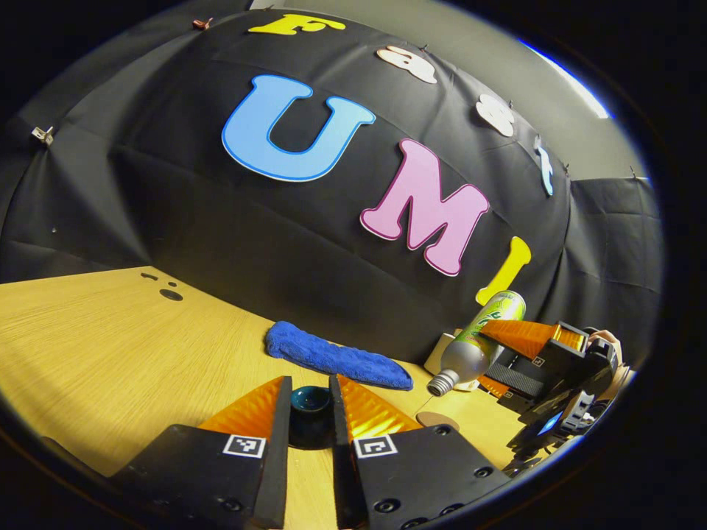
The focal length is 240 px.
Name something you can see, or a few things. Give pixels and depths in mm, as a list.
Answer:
- teacup lid (310,404): 107 mm

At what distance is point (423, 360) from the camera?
70.6cm

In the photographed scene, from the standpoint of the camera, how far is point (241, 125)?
0.405m

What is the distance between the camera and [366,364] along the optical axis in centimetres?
46.2

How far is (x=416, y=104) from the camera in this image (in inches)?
22.08

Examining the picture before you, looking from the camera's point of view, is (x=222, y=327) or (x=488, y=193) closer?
(x=222, y=327)

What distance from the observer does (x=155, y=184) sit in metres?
0.374

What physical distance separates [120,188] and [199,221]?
260mm

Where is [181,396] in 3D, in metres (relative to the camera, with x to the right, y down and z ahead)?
(-0.159, 0.147, 0.148)

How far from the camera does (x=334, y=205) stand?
1.728ft

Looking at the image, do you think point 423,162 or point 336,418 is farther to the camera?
point 423,162

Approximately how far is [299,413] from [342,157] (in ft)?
1.837

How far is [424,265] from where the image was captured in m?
0.623

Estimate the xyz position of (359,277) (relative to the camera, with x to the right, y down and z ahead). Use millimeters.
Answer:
(14, 34, 577)

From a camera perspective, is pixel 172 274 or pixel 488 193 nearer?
pixel 172 274

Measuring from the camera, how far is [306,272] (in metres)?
0.539

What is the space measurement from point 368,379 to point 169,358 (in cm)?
34.2

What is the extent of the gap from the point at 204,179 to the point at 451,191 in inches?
25.23
